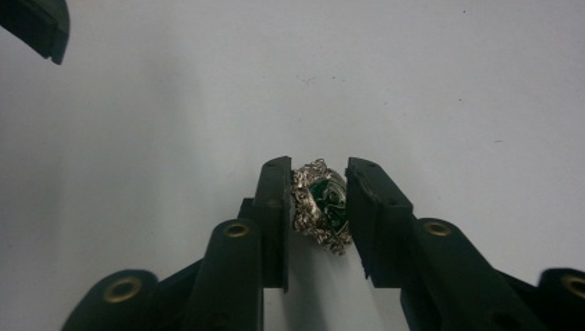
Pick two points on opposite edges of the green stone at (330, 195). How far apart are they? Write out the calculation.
True size ≈ 1.6 cm
Opposite edges: (322, 179), (344, 224)
Size in pixels = √((344 − 322)² + (224 − 179)²) = 50 px
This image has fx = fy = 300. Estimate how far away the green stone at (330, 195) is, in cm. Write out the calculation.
Distance = focal length × true size / size in pixels = 300 × 1.6 / 50 = 9.6 cm
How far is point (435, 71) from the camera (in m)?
0.173
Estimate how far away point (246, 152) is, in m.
0.130
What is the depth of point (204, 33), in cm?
17.0
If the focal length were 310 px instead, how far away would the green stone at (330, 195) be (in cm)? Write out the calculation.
Distance = focal length × true size / size in pixels = 310 × 1.6 / 50 = 9.9 cm
